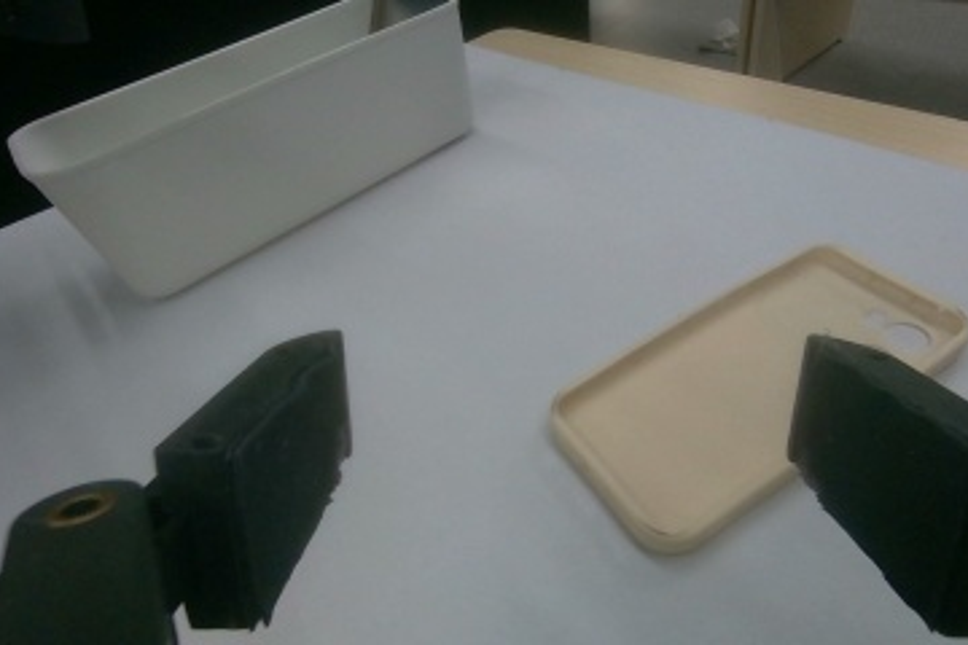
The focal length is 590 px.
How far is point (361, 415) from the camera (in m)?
0.269
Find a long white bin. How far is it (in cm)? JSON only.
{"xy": [189, 165], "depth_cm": 32.3}
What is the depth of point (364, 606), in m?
0.207
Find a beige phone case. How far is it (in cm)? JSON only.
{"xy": [673, 423], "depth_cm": 23.8}
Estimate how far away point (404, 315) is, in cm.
31.3
